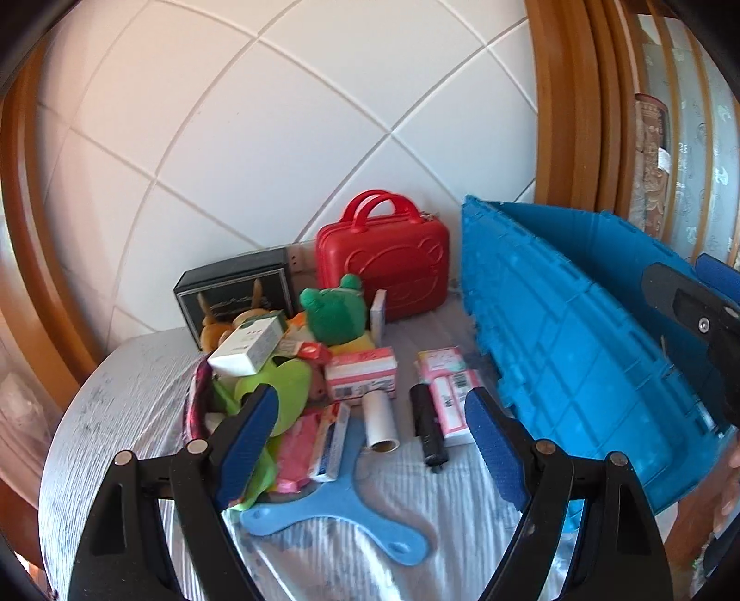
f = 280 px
Question: For someone behind the camera facing the same way, is the black box near x=225, y=285 on their right-hand side?
(1) no (2) yes
Answer: (1) no

Question: In a right-to-left scan of the image, is the black box near x=225, y=285 met before or after the midpoint?
(1) after (2) before
Answer: (1) after

